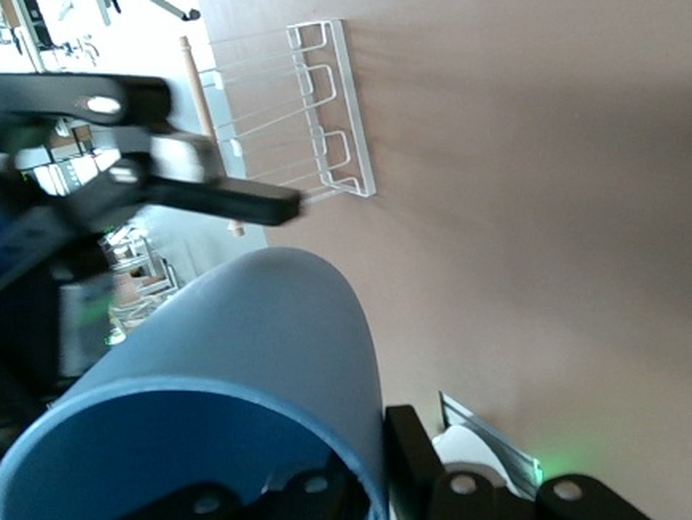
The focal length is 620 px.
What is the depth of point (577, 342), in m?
0.588
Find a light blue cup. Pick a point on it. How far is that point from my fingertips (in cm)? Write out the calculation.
Where the fingertips would meet: at (390, 439), depth ≈ 16.4 cm
Light blue cup: at (247, 380), depth ≈ 11.7 cm
Ahead = object depth − fingertip depth = 11.7 − 16.4 = -4.7 cm
Right of the fingertips ≈ -2.4 cm
Down from the fingertips ≈ -2.8 cm
Distance = √(ahead² + right² + down²) = √((-4.7)² + (-2.4)² + (-2.8)²) = 6.0 cm
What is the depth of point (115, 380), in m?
0.111
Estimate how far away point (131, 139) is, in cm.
20.5
